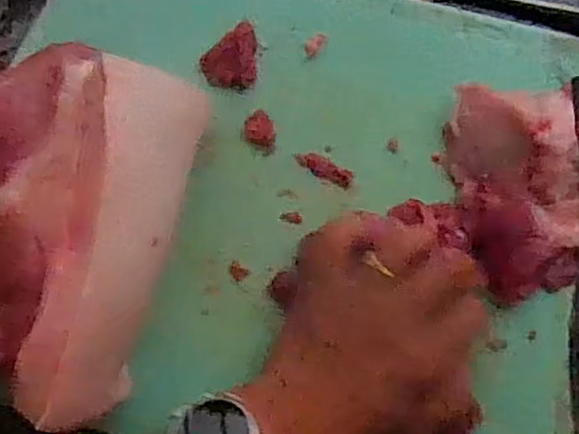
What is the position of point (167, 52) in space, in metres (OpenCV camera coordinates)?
(-0.076, -0.102, 0.388)

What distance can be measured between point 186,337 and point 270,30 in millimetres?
192

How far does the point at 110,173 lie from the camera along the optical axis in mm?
293

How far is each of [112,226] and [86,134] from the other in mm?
47

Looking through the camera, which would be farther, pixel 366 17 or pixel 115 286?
pixel 366 17

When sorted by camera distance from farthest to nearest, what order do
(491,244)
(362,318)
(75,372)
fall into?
(491,244) > (362,318) > (75,372)

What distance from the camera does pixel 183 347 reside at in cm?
37.6

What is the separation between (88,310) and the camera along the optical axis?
288 mm

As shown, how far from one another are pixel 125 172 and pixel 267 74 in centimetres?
12.9

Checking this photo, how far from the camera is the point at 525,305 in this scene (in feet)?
1.247

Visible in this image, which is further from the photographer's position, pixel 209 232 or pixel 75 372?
pixel 209 232

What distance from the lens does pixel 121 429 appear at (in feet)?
1.155

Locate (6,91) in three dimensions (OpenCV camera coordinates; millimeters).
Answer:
(-142, -63, 313)

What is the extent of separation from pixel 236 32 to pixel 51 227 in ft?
0.559

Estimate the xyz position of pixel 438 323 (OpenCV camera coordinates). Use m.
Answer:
(0.075, 0.053, 0.325)

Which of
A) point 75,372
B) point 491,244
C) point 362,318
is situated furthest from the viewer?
point 491,244

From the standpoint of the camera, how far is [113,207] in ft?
0.967

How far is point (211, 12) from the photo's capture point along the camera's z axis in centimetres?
39.2

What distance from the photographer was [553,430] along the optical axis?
37.5 cm

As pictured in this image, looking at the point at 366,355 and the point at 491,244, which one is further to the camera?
the point at 491,244

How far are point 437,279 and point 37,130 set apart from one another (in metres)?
0.215

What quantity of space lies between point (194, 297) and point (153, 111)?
121 mm

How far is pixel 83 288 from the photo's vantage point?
28.4 centimetres
